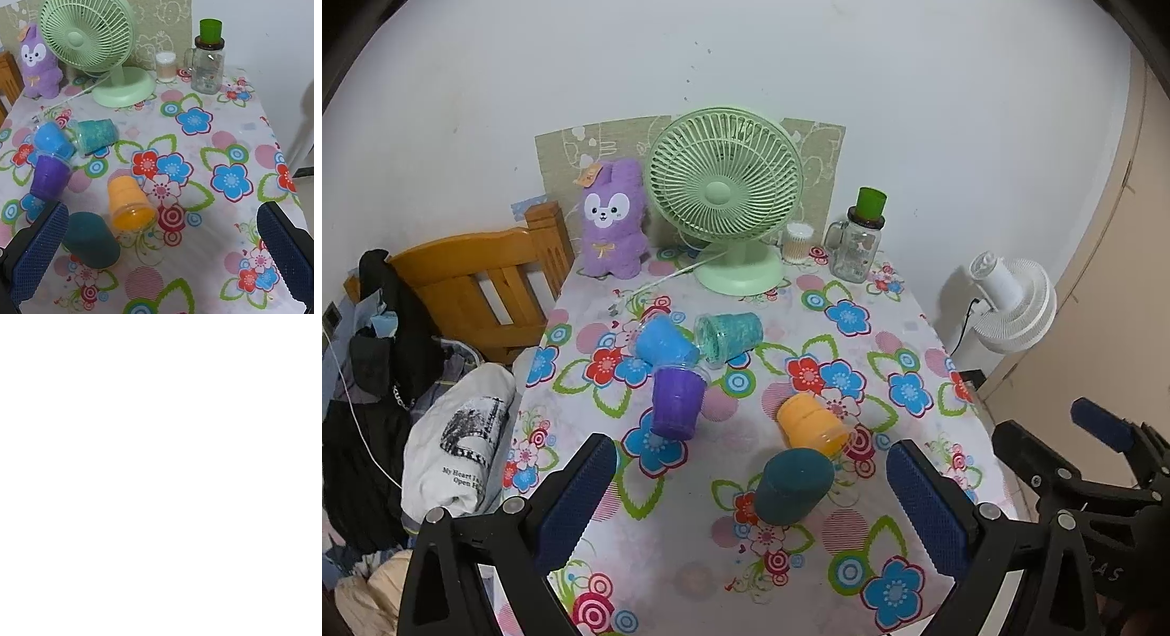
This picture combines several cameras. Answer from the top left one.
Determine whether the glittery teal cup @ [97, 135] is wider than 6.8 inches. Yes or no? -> no
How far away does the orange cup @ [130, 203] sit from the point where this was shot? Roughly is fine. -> approximately 13 inches
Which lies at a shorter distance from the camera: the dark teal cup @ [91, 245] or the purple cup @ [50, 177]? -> the dark teal cup
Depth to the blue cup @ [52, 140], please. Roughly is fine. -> approximately 18 inches
